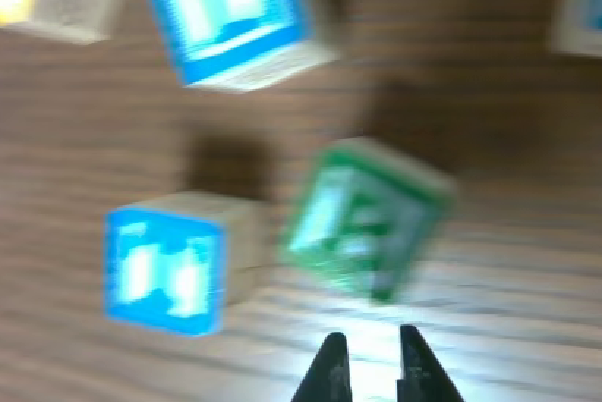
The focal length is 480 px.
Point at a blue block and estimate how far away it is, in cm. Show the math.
Location: (166, 250)
Opposite edges: (164, 328), (167, 212)
Size in pixels = sqrt((167 - 164)**2 + (328 - 212)**2) = 116 px
Actual size ~ 3.1 cm
Distance = focal length * actual size / size in pixels = 480 * 3.1 / 116 = 12.8 cm
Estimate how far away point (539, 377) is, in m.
0.134
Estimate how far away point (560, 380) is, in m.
0.133
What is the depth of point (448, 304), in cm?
13.7
